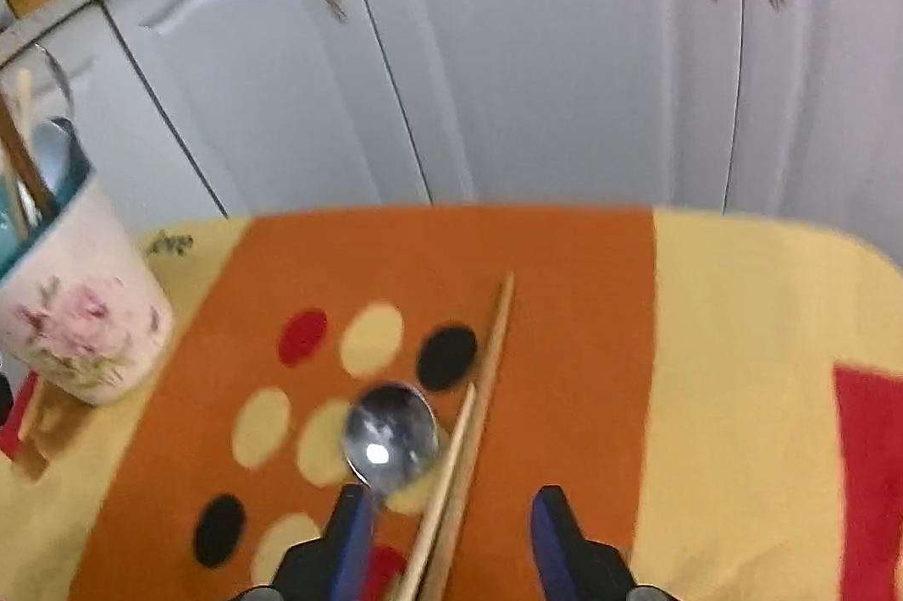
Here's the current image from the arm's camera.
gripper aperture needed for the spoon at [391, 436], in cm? Probably around 3.9 cm.
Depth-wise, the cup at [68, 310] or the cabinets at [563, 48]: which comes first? That would be the cup.
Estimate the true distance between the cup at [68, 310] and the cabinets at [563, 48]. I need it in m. It comes to 0.564 m.
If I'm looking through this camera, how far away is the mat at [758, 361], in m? The depth is 0.192 m.
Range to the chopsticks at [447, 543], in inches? The chopsticks at [447, 543] sits about 7.2 in away.
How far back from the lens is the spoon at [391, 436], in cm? The camera is 19.5 cm from the spoon at [391, 436].
